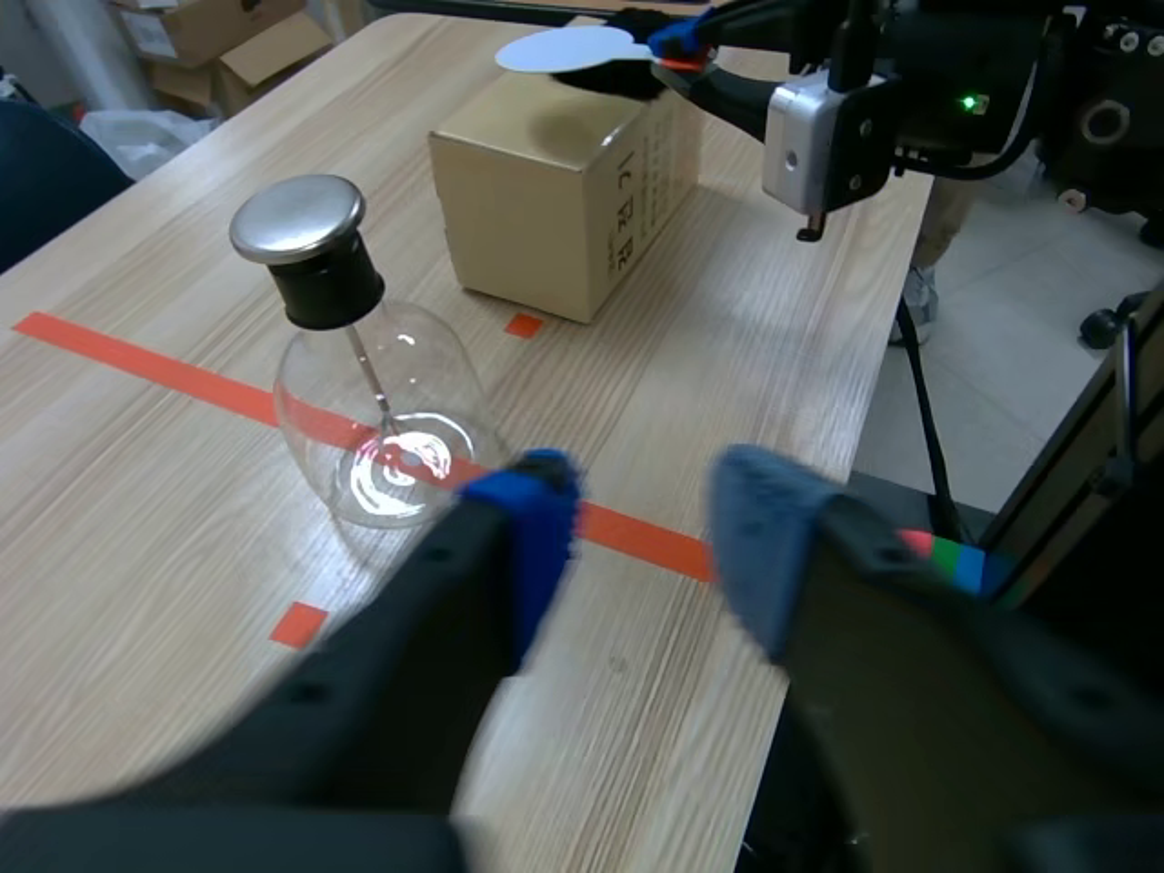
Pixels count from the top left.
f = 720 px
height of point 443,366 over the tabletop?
About 73 millimetres.

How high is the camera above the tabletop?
About 292 millimetres.

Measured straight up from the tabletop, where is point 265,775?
About 222 millimetres.

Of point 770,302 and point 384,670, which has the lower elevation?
Point 770,302.

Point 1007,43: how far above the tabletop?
About 172 millimetres.

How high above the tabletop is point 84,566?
About 0 millimetres.

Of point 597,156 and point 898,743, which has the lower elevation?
Point 597,156.

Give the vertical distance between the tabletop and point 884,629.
About 202 millimetres.

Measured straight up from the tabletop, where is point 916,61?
About 162 millimetres.

